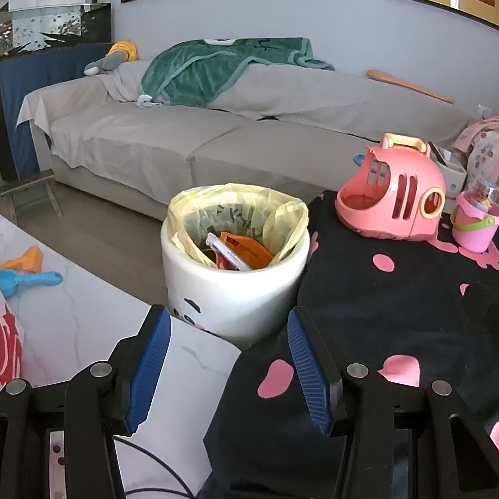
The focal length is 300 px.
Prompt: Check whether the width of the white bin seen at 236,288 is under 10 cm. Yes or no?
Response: No

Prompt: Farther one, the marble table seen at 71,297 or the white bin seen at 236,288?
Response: The marble table

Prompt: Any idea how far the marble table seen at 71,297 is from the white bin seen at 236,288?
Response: 0.314 m

